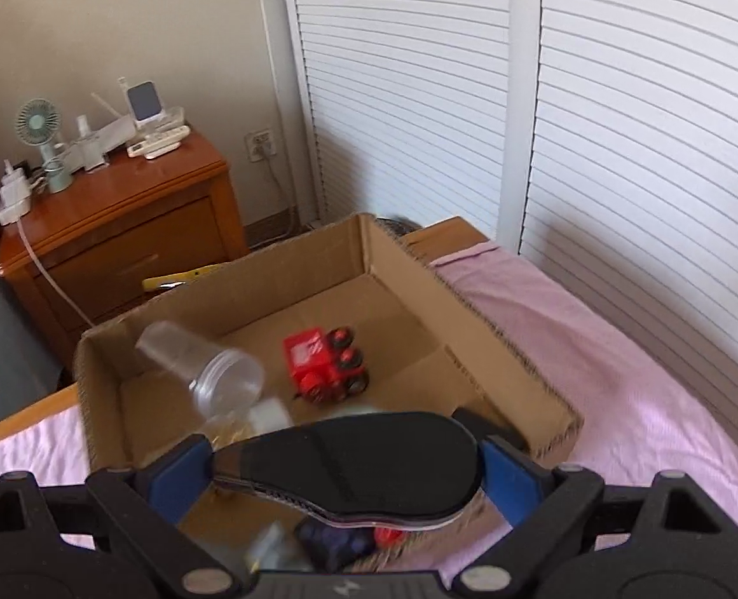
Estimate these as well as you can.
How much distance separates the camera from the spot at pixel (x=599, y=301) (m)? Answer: 0.598 m
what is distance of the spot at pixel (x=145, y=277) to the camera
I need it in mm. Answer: 846 mm
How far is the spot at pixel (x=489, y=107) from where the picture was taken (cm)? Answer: 66.3 cm
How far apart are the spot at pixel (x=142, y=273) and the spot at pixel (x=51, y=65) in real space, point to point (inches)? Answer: 22.5 in
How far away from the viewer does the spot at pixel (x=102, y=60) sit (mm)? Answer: 879 mm
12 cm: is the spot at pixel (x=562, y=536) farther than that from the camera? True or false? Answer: false
